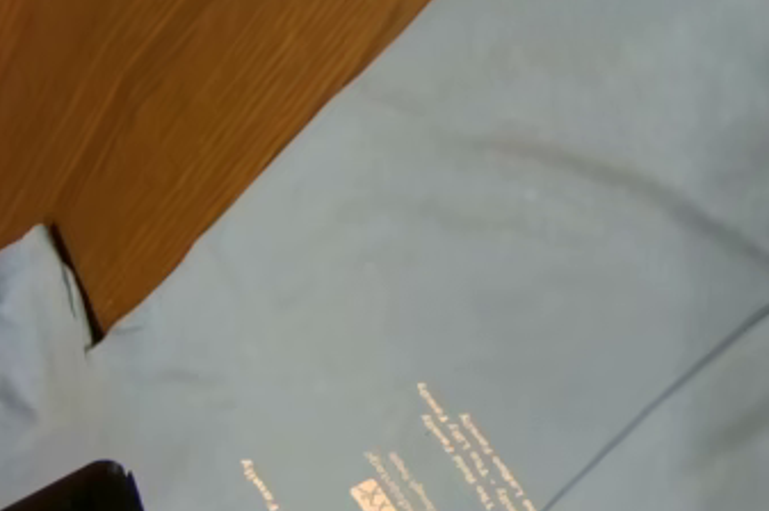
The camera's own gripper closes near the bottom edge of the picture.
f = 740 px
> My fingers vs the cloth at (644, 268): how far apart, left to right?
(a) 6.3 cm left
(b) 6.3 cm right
b
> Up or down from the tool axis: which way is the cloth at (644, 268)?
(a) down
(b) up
a
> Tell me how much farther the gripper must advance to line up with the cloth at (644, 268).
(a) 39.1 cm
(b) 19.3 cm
b
